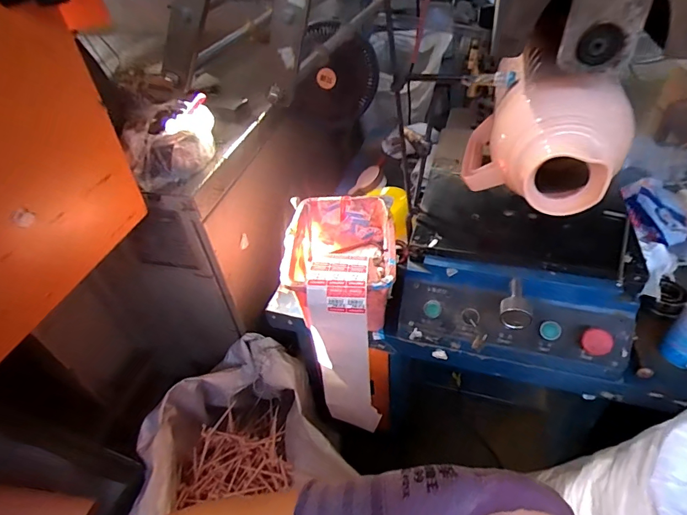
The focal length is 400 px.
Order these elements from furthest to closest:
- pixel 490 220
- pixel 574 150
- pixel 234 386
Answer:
pixel 234 386 → pixel 490 220 → pixel 574 150

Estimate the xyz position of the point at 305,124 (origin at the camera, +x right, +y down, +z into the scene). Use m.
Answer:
(-0.085, -0.295, 0.894)

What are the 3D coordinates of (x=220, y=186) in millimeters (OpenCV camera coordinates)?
(-200, -115, 655)

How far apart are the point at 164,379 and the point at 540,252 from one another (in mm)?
746

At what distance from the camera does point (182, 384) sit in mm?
716

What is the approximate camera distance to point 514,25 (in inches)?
14.36

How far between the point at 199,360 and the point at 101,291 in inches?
12.52

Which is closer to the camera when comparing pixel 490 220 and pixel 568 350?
pixel 568 350

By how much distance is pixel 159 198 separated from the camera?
567mm

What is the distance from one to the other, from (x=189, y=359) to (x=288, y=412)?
235 mm

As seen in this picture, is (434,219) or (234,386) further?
(234,386)

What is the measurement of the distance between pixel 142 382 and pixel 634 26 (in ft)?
2.957

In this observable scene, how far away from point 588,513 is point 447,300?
0.333 m

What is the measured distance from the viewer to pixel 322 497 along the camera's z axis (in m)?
0.283

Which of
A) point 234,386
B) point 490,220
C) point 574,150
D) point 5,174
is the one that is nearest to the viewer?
point 5,174

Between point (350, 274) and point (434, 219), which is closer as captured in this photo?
point (350, 274)

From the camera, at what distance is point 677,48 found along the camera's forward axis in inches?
13.59

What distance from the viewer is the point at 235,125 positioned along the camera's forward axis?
28.12 inches

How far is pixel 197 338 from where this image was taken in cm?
83.0

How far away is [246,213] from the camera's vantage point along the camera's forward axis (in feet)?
2.474

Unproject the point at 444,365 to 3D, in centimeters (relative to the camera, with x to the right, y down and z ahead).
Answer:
(24.5, 26.1, 97.6)

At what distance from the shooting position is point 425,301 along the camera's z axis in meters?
0.630

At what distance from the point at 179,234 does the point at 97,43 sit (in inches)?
11.81
